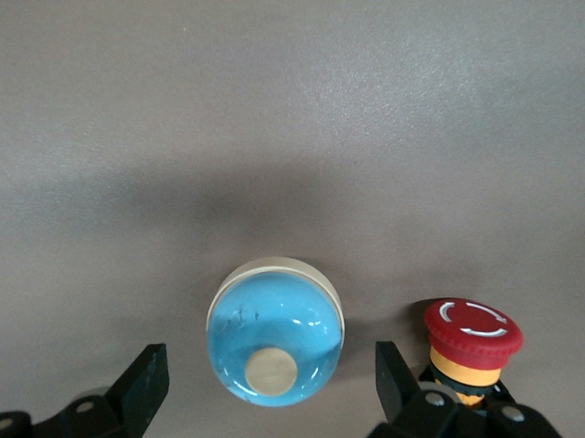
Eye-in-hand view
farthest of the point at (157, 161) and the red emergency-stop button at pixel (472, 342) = the point at (157, 161)
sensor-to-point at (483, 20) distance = 15 cm
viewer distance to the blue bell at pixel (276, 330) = 14 cm
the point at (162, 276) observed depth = 17 cm
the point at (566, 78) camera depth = 15 cm
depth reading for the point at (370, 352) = 18 cm
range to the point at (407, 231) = 16 cm
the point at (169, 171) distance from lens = 16 cm
